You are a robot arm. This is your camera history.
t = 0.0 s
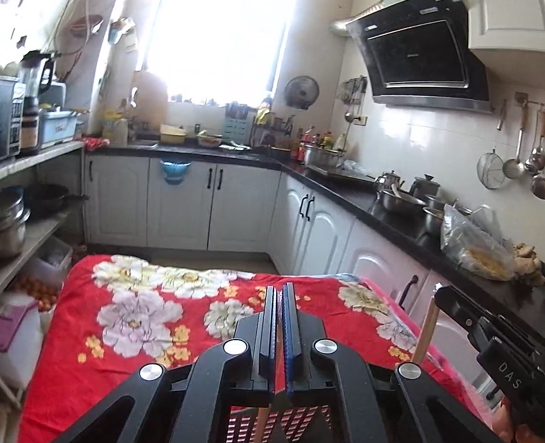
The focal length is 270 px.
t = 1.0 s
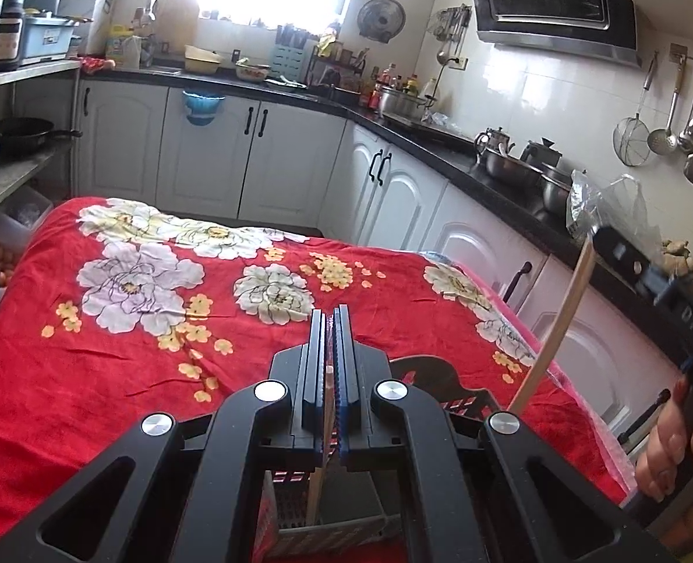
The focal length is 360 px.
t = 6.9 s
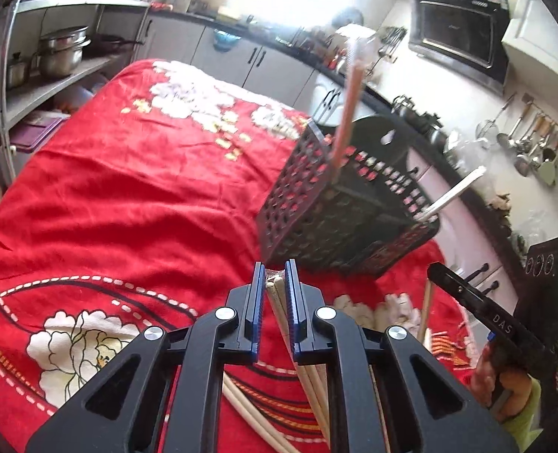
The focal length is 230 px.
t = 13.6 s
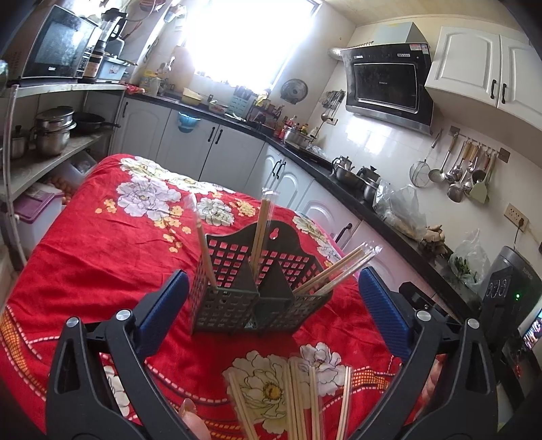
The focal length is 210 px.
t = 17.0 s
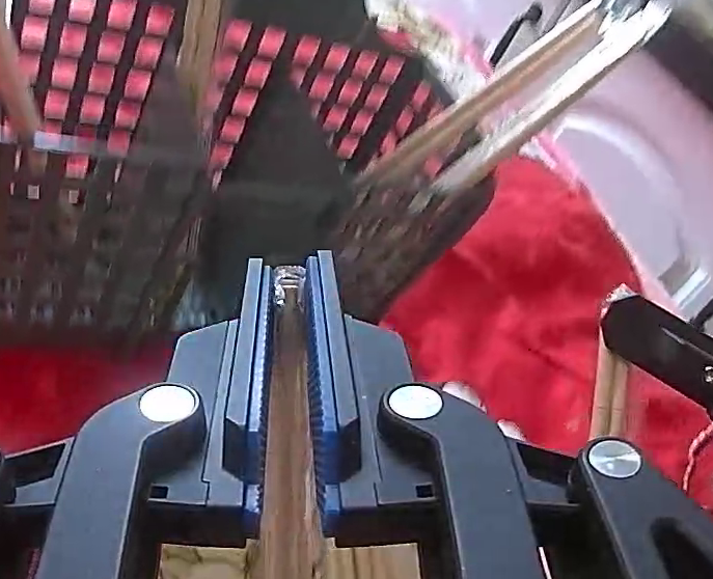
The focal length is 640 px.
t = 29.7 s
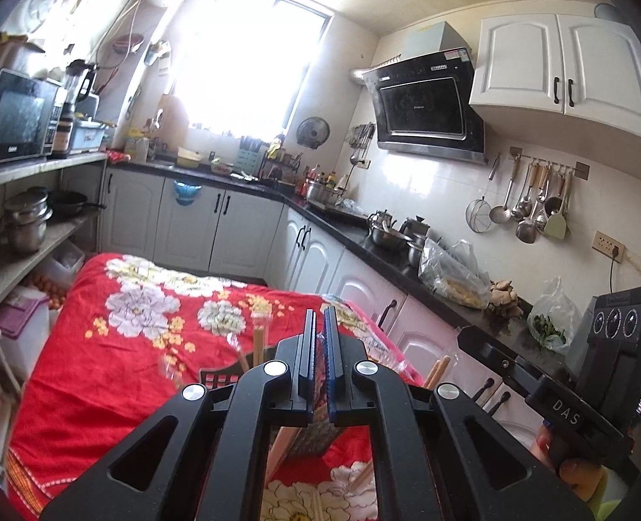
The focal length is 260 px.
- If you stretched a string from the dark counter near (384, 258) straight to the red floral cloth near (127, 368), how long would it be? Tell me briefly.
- Estimated: 78.2 cm.
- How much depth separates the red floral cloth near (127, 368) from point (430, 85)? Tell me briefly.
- Estimated 76.3 cm.
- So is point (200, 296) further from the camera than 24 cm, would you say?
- Yes.
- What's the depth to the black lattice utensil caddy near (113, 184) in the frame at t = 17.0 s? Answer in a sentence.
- The black lattice utensil caddy near (113, 184) in the frame at t = 17.0 s sits about 16.8 cm away.
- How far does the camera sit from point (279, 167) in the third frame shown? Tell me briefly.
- Around 33.8 cm.
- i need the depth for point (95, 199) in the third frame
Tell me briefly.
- 16.0 cm, roughly.
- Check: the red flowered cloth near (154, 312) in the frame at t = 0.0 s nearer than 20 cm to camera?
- No.
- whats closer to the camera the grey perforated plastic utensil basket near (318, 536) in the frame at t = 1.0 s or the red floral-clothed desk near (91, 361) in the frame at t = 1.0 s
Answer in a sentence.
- The nearer one is the grey perforated plastic utensil basket.
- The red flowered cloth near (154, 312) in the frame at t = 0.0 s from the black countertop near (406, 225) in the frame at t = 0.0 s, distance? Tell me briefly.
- About 76.1 cm.
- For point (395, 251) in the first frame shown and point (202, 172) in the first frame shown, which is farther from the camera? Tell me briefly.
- Point (202, 172) in the first frame shown is more distant.
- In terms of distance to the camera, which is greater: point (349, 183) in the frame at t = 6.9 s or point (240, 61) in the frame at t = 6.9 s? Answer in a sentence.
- Point (240, 61) in the frame at t = 6.9 s is more distant.
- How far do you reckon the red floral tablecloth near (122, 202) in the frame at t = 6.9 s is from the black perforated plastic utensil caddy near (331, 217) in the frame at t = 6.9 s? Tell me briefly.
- I'd say 18.4 cm.
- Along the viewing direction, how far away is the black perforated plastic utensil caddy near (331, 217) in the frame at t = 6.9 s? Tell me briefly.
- 17.7 cm or so.
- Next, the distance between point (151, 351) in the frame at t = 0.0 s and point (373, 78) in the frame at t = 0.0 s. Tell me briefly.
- Around 182.6 cm, point to point.
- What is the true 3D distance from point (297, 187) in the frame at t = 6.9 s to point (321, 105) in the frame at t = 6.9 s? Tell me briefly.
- approx 130.6 cm
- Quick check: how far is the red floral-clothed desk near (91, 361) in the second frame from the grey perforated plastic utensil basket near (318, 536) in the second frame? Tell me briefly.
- It comes to 27.1 cm.
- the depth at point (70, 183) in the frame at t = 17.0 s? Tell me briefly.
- It's 16.1 cm away.
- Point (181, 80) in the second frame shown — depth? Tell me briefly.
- It's roughly 120.7 cm from the lens.
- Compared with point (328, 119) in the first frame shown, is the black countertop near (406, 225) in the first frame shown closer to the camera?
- Yes.
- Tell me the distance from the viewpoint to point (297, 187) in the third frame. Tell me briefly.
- 18.3 cm, roughly.
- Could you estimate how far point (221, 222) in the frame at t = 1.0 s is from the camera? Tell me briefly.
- It's 165.6 cm away.
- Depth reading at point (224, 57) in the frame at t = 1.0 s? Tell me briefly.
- I'd say 161.4 cm.
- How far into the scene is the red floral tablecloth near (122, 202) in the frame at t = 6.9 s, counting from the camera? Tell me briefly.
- It's about 17.4 cm away.
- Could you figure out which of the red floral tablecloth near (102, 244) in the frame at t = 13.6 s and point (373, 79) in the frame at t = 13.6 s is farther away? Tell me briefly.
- Looks like point (373, 79) in the frame at t = 13.6 s.
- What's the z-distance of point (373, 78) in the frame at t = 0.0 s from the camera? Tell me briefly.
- I'd estimate 149.2 cm.
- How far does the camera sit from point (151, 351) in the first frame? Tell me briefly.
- 37.1 cm.
